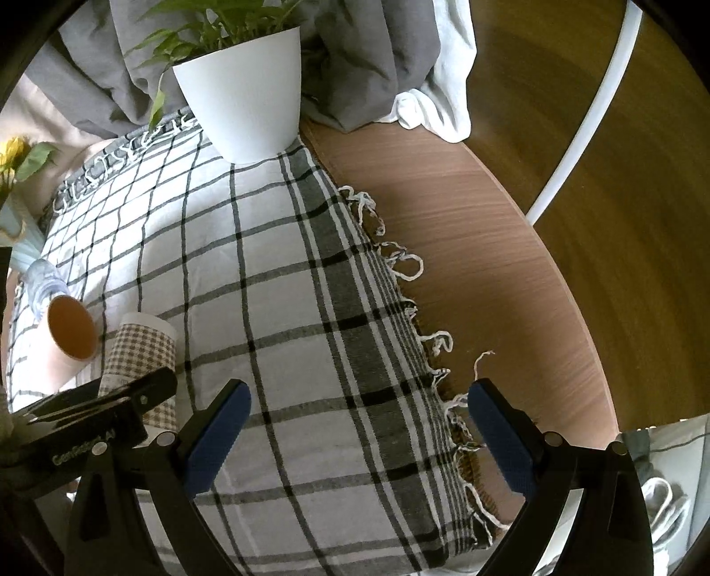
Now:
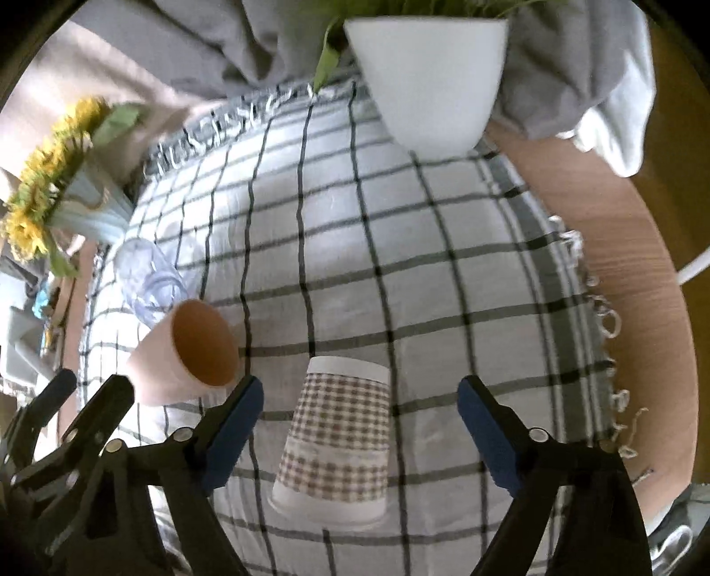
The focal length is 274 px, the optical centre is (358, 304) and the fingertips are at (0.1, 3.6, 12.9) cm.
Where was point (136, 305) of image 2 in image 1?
[36, 310]
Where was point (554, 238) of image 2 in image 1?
[334, 201]
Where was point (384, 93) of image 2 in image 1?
[203, 117]
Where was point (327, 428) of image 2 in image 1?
[123, 362]
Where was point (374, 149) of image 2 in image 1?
[206, 166]
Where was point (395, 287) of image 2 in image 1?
[194, 269]
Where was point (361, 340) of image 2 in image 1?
[169, 313]
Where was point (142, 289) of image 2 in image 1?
[40, 297]
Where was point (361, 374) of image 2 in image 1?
[150, 324]
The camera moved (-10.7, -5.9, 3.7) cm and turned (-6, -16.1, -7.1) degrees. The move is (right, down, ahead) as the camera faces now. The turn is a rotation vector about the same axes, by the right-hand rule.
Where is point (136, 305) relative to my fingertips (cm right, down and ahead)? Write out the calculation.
Same point in image 1: (36, 310)
Lens distortion: too large to triangulate
Depth by eye ≈ 20.2 cm
Right of the camera ≈ -21.8 cm
Down from the camera ≈ 0.2 cm
Offset = (right, down, depth) - fingertips = (-21.8, 0.2, 20.2) - (0.1, 3.6, 12.9) = (-21.9, -3.4, 7.3) cm
Between the fingers? no
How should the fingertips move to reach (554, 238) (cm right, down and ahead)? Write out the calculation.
Same point in image 1: (334, 201)
Lens distortion: too large to triangulate
Depth by eye ≈ 17.8 cm
Right of the camera ≈ 16.2 cm
Down from the camera ≈ -5.4 cm
Offset = (right, down, depth) - fingertips = (16.2, -5.4, 17.8) - (0.1, 3.6, 12.9) = (16.1, -9.0, 4.9) cm
Between the fingers? no
